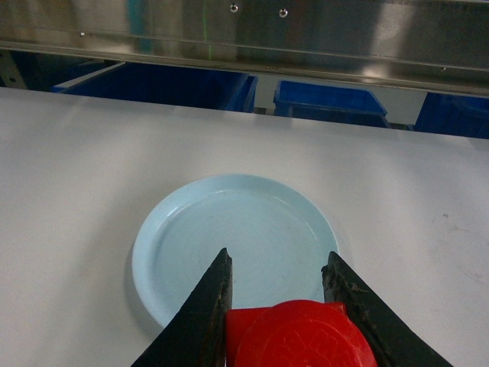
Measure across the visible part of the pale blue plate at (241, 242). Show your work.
True size ≈ 18.6 cm
Edge pixels: (132, 260), (330, 228)
Apparent size = √((330 − 132)² + (260 − 228)²) = 201 px
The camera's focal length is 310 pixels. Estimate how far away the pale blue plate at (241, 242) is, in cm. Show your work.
Depth = focal length × true size ÷ apparent size = 310 × 18.6 ÷ 201 = 28.7 cm
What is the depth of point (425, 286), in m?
0.282
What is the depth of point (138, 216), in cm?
31.8
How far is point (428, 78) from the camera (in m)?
0.387
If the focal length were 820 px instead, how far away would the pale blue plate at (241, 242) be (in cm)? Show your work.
Depth = focal length × true size ÷ apparent size = 820 × 18.6 ÷ 201 = 75.9 cm
